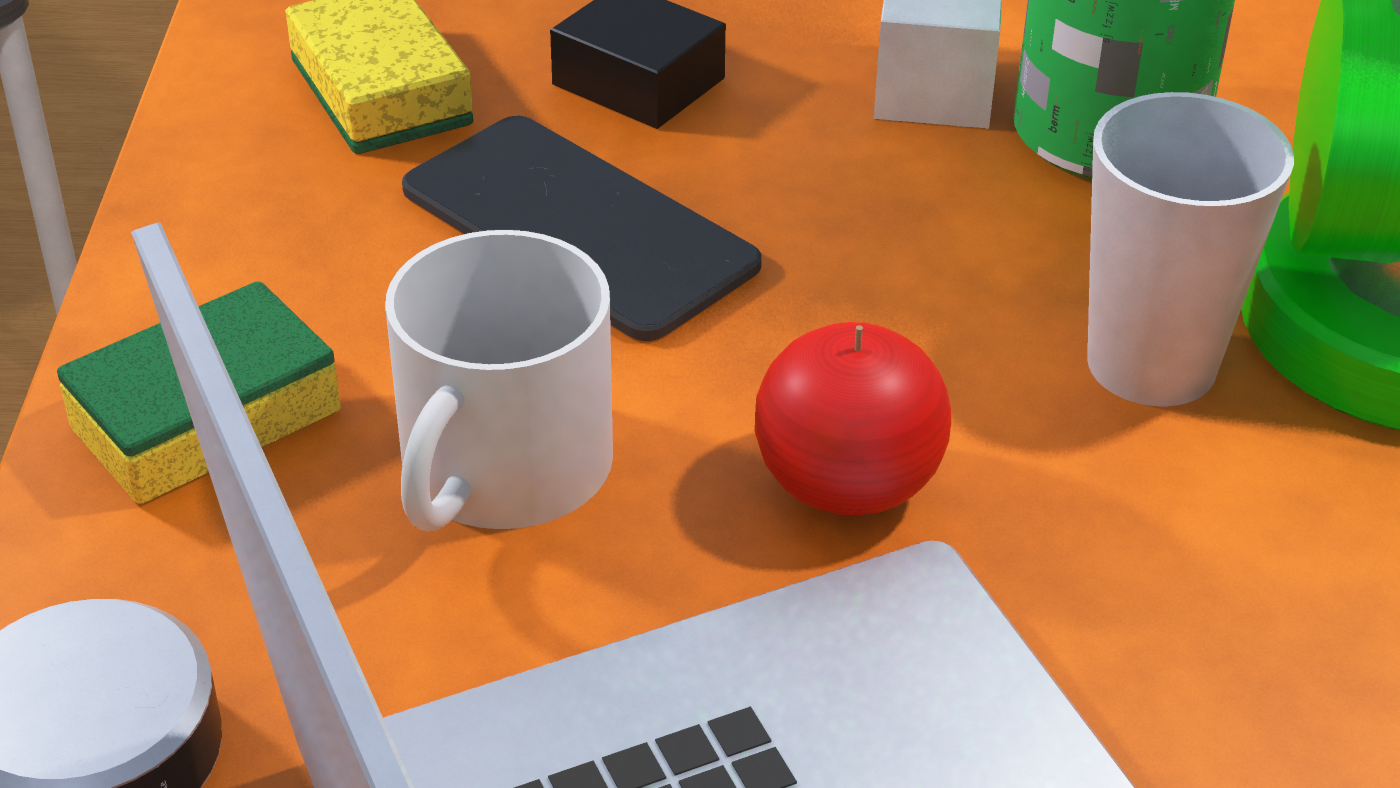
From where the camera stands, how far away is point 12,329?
7.313 feet

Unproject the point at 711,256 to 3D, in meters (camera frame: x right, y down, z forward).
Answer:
(0.005, -0.058, 0.933)

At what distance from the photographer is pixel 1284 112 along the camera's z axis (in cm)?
103.5

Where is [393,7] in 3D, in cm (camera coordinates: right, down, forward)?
(-14.5, -18.2, 104.0)

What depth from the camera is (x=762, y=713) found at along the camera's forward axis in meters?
0.739

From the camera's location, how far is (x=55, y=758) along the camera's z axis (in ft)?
2.269

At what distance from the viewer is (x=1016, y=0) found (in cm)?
110.8

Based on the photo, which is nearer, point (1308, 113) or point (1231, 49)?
point (1308, 113)

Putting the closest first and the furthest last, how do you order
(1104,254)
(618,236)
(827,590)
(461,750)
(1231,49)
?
(461,750)
(827,590)
(1104,254)
(618,236)
(1231,49)

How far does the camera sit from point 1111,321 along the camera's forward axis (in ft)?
2.815

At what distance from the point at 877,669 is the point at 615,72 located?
0.369 metres

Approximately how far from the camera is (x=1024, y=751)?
2.387 ft

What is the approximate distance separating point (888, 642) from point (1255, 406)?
209 mm

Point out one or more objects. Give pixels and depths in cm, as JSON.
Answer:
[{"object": "sponge", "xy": [150, 406], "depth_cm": 82.3}, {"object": "mug", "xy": [500, 414], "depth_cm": 78.3}]

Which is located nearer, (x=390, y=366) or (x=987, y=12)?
(x=390, y=366)

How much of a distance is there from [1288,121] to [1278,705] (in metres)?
0.365

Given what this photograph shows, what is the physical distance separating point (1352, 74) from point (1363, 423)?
5.76 inches

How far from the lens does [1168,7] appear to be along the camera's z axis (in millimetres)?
925
